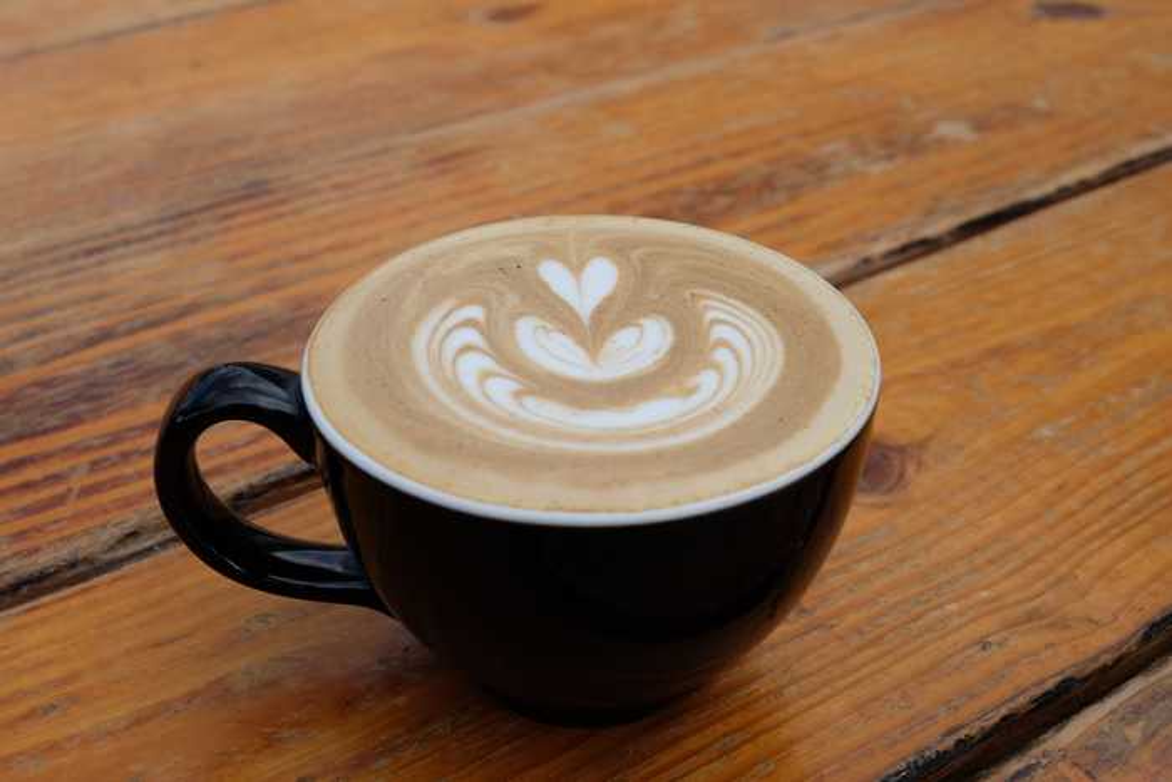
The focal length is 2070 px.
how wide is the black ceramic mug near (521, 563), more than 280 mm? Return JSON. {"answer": false}
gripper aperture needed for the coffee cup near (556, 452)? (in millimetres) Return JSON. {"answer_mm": 92}
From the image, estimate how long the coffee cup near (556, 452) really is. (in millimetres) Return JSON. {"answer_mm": 132}
